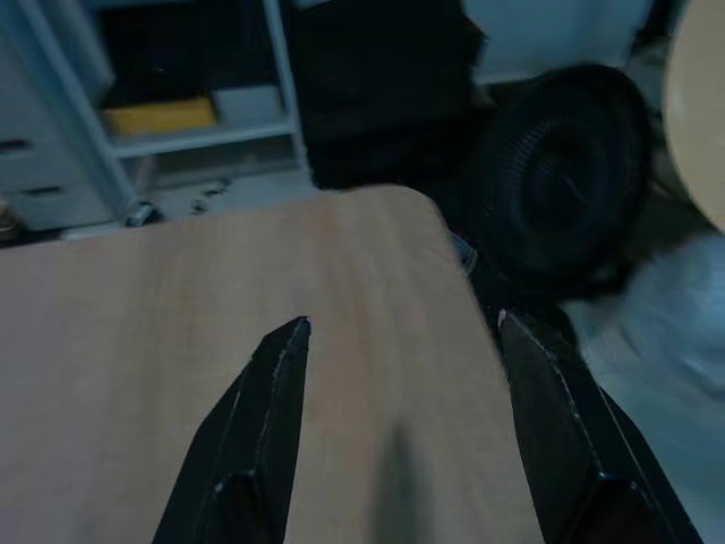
Prompt: What distance separates point (675, 298) from the camera?
1) 176 cm
2) 372 cm
3) 83 cm
4) 39 cm
Response: 3

Prompt: point (641, 482) or point (156, 261) nearer to camera
1) point (641, 482)
2) point (156, 261)
Response: 1

Prompt: How far does the camera sit from point (557, 411)?
1) 8 cm
2) 4 cm
3) 2 cm
4) 15 cm
Response: 1

Prompt: the depth at point (461, 323)?
1) 41 cm
2) 22 cm
Response: 2

